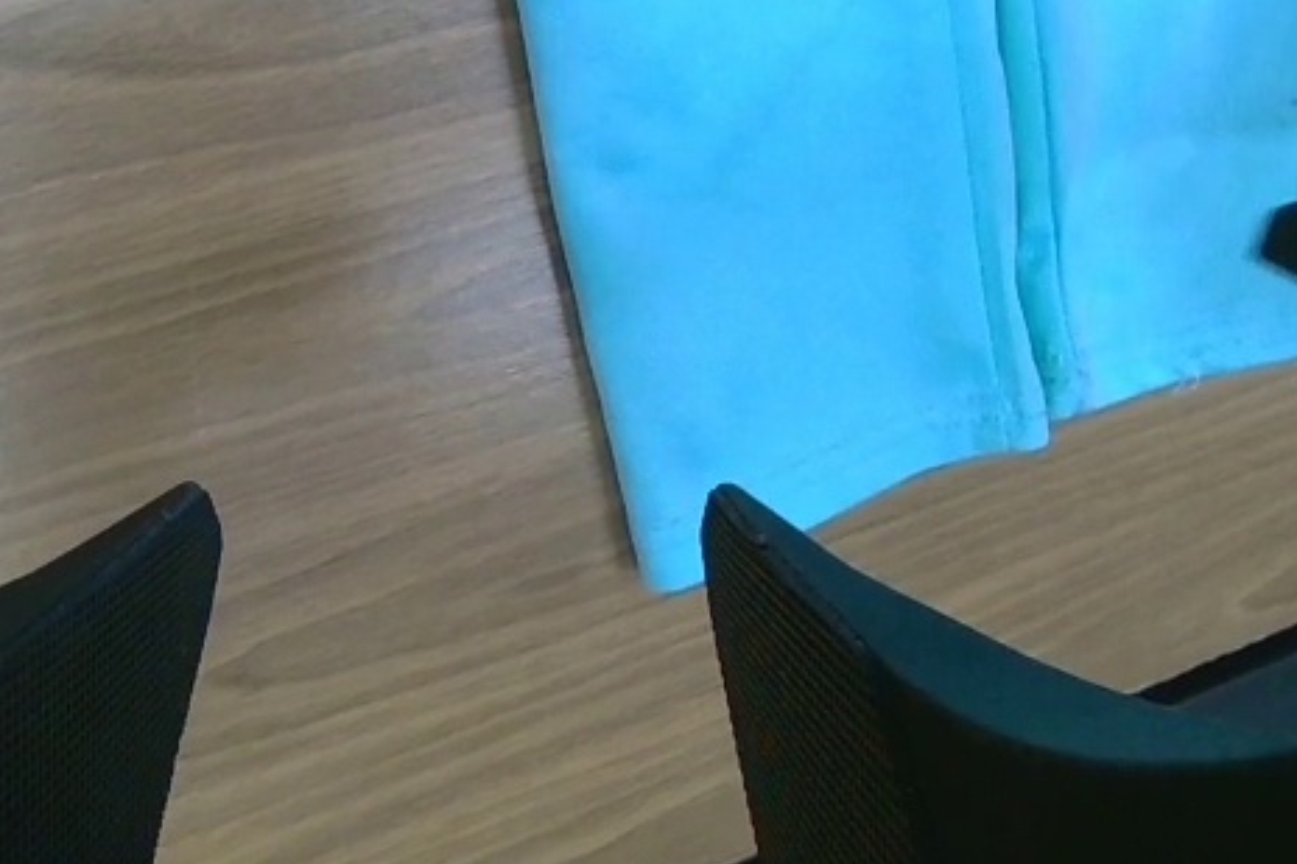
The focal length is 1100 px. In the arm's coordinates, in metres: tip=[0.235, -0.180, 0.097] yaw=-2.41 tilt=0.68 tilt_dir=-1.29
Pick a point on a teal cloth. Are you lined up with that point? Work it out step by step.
Teal cloth: at (948, 6)
Spot straight below the gripper: (333, 356)
Gap right in the picture ≈ 0.142 m
Gap up in the picture ≈ 0.070 m
Picture right, in the arm's axes = (cos(yaw), sin(yaw)) = (cos(-2.41), sin(-2.41)) = (-0.744, -0.668)
Picture up, in the arm's axes = (-sin(yaw), cos(yaw)) = (0.668, -0.744)
Move = gap right × picture right + gap up × picture up = 0.142 × (-0.744, -0.668) + 0.070 × (0.668, -0.744) = (-0.059, -0.147) m
New position = tip + move = (0.235, -0.180) + (-0.059, -0.147) = (0.176, -0.327) m
Length of the move = √((-0.059)² + (-0.147)²) = 0.158 m
Lined up (within 0.02 m)? 0.158 ≥ 0.02, so no
